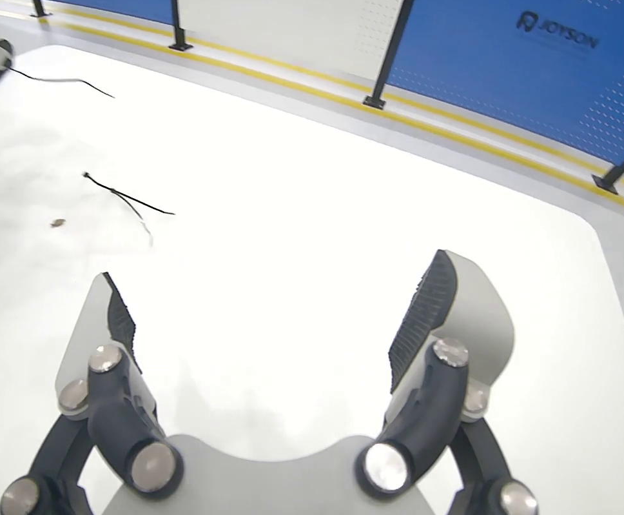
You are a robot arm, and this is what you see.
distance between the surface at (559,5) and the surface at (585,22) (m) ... 0.154
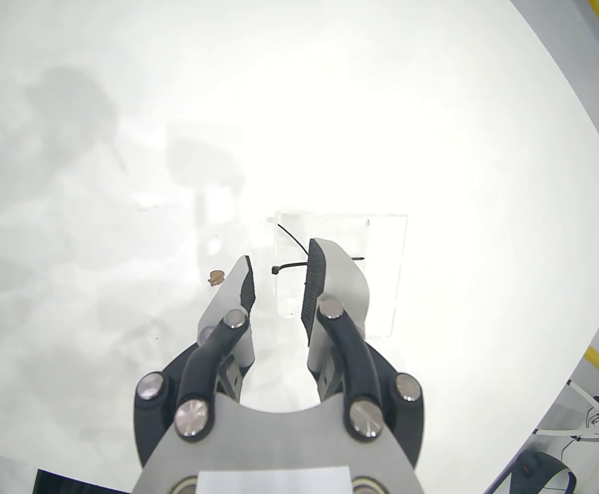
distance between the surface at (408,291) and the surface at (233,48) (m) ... 0.256
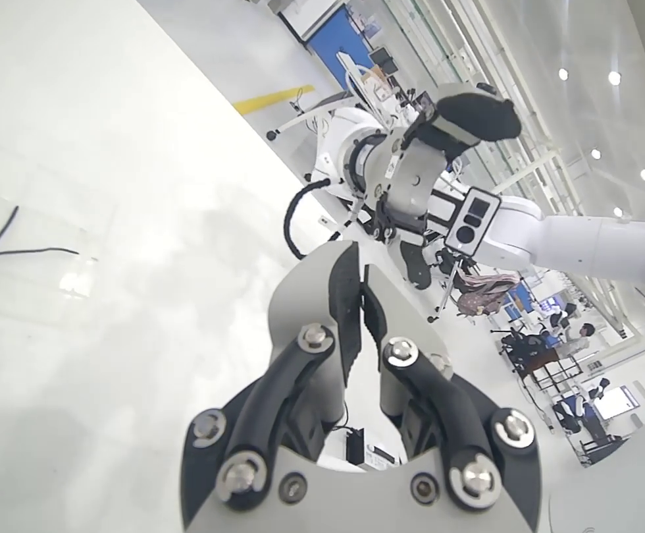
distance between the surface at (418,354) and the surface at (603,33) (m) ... 5.943
